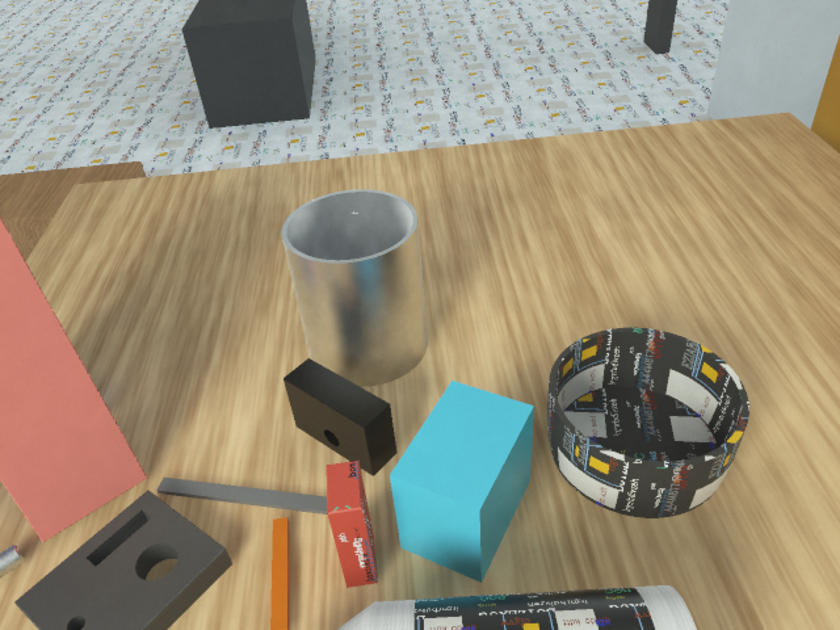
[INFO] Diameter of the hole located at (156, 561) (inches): 0.8
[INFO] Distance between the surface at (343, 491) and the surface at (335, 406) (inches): 3.1
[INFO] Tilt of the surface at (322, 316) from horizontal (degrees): 90
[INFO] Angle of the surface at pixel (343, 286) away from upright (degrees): 0
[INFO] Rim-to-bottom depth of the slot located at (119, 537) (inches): 0.4
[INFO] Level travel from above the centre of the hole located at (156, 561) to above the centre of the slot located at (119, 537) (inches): 1.1
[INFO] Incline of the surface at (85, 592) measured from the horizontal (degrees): 0
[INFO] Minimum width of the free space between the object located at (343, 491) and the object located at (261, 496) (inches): 0.7
